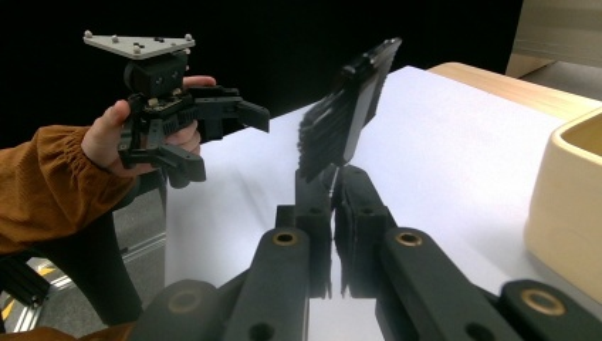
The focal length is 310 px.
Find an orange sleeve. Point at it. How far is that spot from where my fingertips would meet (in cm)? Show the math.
Where the fingertips would meet: at (324, 187), depth ≈ 11.2 cm
Orange sleeve: at (58, 191), depth ≈ 32.3 cm
Forward = object depth - fingertip depth = 32.3 - 11.2 = 21.1 cm
Right of the fingertips ≈ -26.4 cm
Down from the fingertips ≈ 1.7 cm
Total distance = √(forward² + right² + down²) = √(21.1² + (-26.4)² + 1.7²) = 33.8 cm
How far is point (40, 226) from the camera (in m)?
0.33
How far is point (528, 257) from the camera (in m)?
0.25
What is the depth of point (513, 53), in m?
1.50
